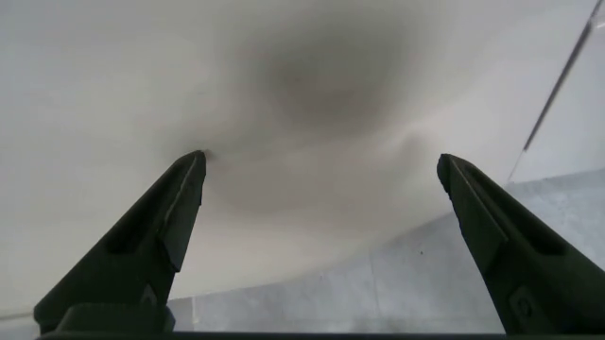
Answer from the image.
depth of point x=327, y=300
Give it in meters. 0.714 m
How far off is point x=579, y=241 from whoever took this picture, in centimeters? 51.6 cm
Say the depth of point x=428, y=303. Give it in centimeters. 60.7 cm
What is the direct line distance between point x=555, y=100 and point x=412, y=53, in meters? 0.142 m
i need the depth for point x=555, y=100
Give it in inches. 8.7 in
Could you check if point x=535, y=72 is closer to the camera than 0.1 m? no
